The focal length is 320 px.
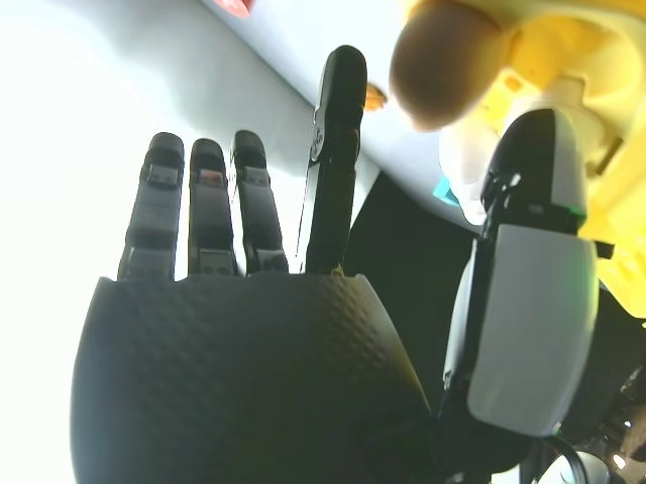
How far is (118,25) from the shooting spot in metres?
0.241

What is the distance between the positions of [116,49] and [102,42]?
1.0 centimetres

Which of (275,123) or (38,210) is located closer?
(38,210)

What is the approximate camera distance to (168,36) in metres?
0.268

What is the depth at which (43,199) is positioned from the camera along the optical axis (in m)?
0.249

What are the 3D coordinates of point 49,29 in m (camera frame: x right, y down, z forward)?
(-0.198, -0.159, 0.216)

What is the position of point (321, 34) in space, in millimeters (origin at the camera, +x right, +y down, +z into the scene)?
(-3, -158, 228)

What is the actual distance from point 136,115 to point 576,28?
0.308 metres

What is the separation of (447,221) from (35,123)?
0.700 meters

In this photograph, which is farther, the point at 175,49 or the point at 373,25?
the point at 175,49

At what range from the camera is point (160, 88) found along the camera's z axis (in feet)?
0.916

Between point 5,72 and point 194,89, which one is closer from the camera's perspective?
point 5,72

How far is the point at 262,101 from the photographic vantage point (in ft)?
1.185

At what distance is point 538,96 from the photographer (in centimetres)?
12.2

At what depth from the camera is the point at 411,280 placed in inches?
27.91

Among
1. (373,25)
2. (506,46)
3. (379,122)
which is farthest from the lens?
(379,122)

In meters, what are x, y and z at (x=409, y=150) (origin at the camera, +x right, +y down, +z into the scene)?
(0.101, -0.122, 0.385)

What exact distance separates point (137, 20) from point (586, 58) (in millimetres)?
307

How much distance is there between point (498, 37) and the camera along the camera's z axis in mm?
104

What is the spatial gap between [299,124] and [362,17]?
238 millimetres

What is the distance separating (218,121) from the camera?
1.085ft

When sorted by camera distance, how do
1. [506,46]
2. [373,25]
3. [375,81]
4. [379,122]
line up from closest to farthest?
[506,46]
[373,25]
[375,81]
[379,122]

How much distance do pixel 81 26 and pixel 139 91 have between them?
0.184 feet
